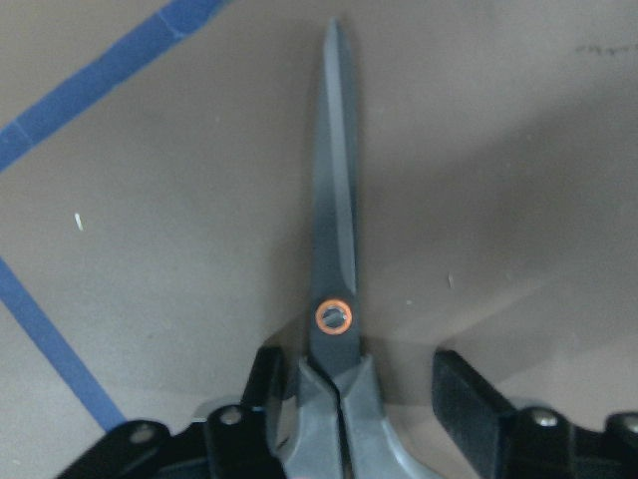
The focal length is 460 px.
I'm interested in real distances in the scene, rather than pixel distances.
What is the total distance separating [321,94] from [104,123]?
0.224 feet

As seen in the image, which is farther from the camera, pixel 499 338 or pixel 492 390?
pixel 499 338

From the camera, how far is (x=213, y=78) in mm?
138

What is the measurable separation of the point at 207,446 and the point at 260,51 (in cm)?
10.6

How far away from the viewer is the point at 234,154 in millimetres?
142

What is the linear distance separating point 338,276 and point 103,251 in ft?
0.257

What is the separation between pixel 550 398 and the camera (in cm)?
15.2

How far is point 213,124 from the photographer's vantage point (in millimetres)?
141

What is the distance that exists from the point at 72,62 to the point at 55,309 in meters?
0.082

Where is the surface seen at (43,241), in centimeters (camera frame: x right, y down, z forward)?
(-9.3, 0.1, 15.3)

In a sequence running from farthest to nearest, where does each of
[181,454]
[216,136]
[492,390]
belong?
[216,136], [492,390], [181,454]

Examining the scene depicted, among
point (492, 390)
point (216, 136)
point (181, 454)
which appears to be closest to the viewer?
point (181, 454)

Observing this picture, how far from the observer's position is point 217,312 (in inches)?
6.06

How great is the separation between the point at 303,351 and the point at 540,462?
0.275ft

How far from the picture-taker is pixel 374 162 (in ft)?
0.459

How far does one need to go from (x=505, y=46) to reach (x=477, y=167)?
1.36 inches

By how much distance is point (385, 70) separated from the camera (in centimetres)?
13.4

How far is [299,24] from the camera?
13.3 cm

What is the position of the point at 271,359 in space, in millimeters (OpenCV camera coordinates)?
(-15, 36, 137)

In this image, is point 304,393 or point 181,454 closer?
point 181,454

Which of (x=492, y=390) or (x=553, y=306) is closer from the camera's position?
(x=492, y=390)

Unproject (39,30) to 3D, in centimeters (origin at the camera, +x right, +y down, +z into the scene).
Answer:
(-8.6, -6.3, 13.9)

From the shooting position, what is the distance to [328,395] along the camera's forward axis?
141 millimetres
